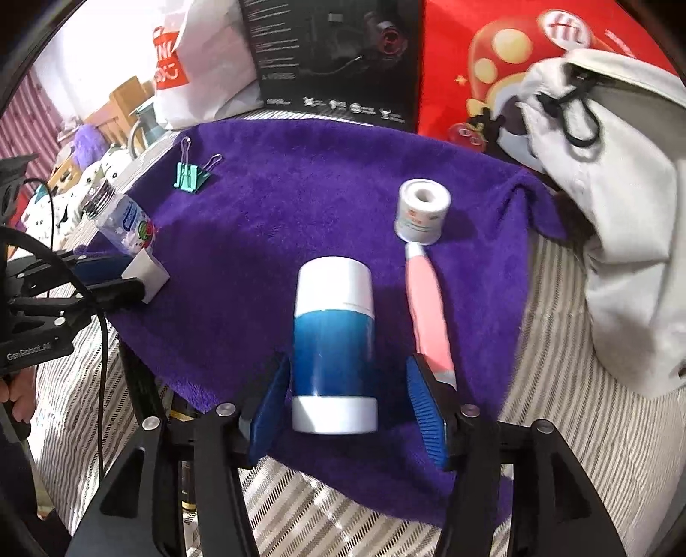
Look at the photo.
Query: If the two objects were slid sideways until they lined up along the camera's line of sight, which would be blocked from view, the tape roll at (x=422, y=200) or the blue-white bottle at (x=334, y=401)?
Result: The tape roll.
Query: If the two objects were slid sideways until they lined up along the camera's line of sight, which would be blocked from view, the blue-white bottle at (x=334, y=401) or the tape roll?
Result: The tape roll.
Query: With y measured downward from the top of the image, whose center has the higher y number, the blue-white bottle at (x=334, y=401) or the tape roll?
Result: The blue-white bottle.
